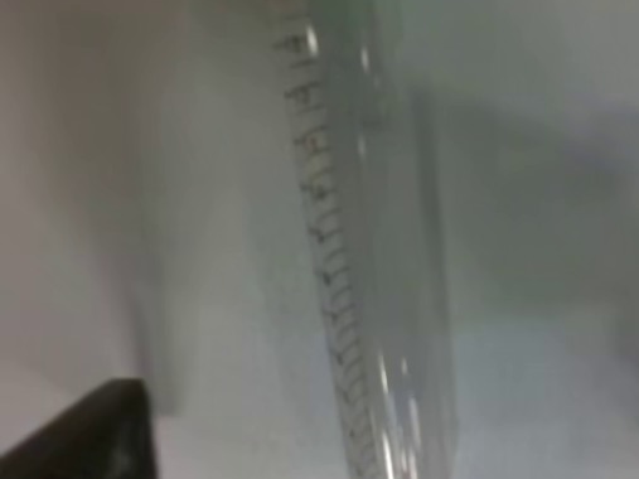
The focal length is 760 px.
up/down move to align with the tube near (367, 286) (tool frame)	2 cm up
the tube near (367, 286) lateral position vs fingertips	1 cm left
